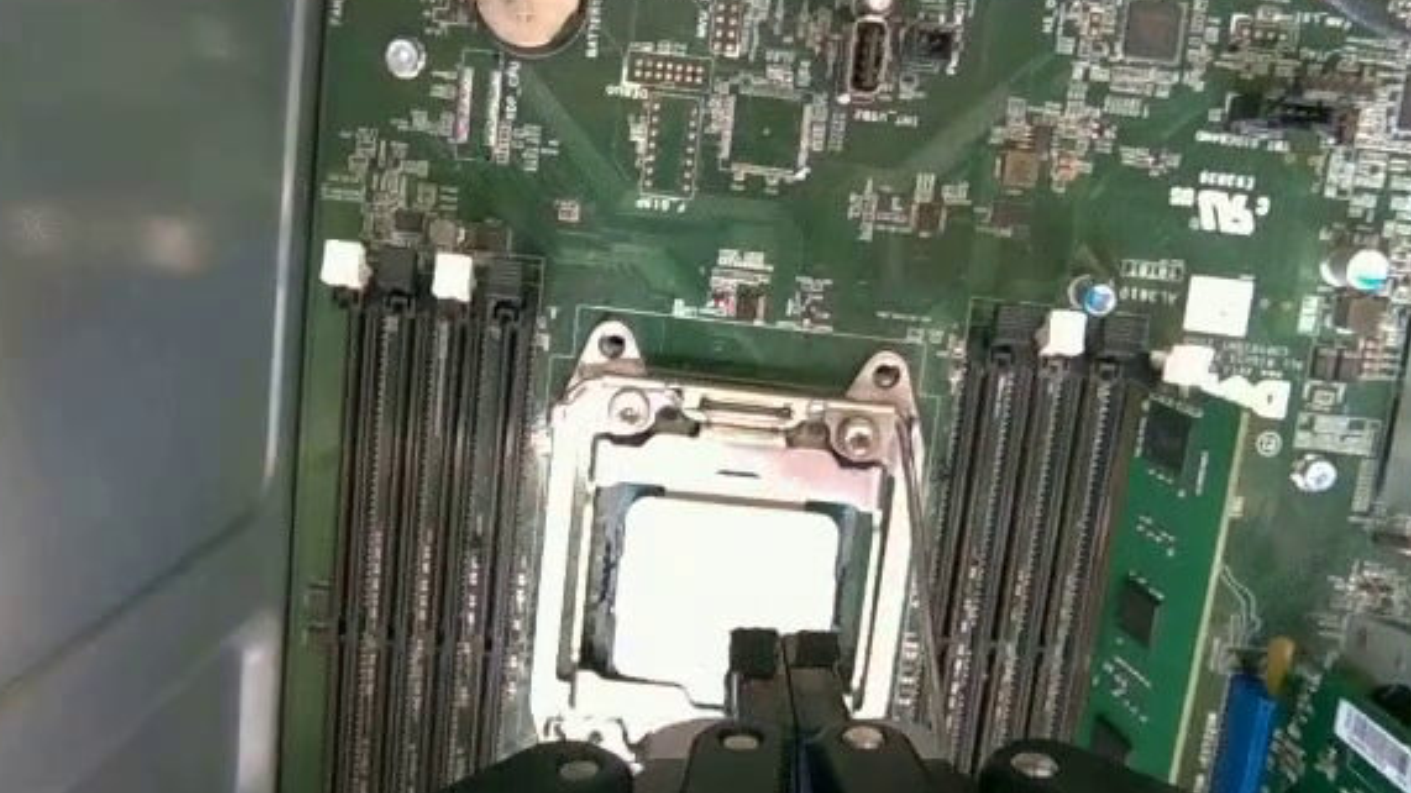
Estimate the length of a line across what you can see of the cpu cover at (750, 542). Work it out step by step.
Physical size ~ 7.9 cm
Edges: (540, 535), (923, 549)
Size in pixels = sqrt((923 - 540)**2 + (549 - 535)**2) = 383 px
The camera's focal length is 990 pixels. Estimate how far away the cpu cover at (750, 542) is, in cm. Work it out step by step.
Depth = focal length * physical size / size in pixels = 990 * 7.9 / 383 = 20.4 cm
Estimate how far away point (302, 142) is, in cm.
19.0
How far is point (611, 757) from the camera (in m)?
0.105
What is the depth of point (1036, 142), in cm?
19.5
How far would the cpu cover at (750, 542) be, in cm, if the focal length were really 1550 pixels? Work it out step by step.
Depth = focal length * physical size / size in pixels = 1550 * 7.9 / 383 = 32.0 cm
